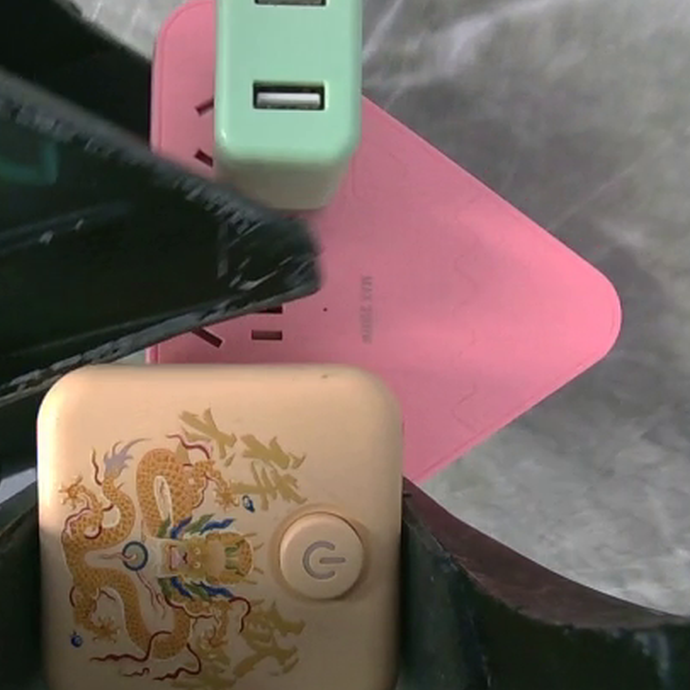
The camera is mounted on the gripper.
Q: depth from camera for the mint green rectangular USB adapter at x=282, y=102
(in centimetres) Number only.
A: 11.8
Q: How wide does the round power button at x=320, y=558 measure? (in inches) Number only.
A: 0.5
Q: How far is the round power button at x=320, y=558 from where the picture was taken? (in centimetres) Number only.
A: 9.9
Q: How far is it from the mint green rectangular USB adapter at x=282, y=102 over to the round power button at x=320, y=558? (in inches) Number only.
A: 3.1
